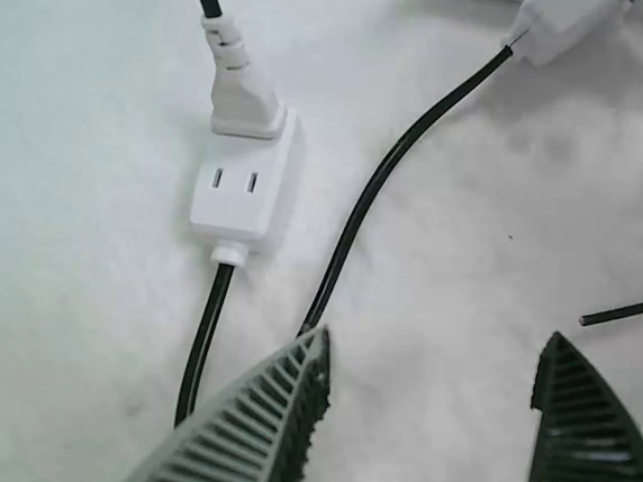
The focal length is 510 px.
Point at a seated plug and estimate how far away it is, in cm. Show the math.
Location: (238, 93)
Endpoints: (240, 31), (250, 137)
Apparent span = √((250 - 240)² + (137 - 31)²) = 106 px
Real span ≈ 3.0 cm
Depth = focal length × real span / apparent span = 510 × 3.0 / 106 = 14.4 cm
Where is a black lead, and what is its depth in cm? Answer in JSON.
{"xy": [360, 207], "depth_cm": 16.3}
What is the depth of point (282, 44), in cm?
18.0
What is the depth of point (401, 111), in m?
0.173
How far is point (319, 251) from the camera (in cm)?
16.6
